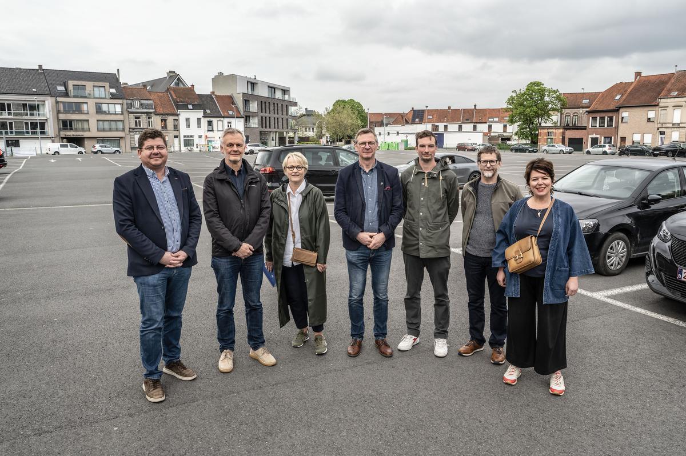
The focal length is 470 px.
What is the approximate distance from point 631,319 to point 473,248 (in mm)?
2428

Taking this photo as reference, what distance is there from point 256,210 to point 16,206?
45.7 feet

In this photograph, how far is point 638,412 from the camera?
3.45m

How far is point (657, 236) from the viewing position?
5844mm

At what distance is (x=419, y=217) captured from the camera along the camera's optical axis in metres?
4.38

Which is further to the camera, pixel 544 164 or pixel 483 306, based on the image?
pixel 483 306

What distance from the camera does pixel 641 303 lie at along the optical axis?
5848mm

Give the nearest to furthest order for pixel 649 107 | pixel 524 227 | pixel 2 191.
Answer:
pixel 524 227, pixel 2 191, pixel 649 107

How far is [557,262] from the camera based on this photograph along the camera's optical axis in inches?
145

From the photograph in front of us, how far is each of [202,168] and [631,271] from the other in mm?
30392

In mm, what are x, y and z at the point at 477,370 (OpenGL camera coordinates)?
(1169, -1244, -4133)

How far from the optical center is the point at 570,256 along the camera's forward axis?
3723 mm

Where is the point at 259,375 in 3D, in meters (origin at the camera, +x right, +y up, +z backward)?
(-0.71, -1.26, -4.05)

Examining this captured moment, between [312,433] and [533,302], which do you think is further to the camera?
[533,302]

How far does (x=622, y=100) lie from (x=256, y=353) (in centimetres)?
7914

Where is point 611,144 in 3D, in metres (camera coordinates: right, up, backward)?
(40.18, 12.54, -70.94)

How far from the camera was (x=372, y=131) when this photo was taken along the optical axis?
437cm

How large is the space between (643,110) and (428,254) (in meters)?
75.9

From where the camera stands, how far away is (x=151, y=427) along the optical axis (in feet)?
10.8

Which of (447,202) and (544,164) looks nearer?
(544,164)

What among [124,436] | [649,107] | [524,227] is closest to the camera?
[124,436]

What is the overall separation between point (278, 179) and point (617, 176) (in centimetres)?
891

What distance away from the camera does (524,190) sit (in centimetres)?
1945
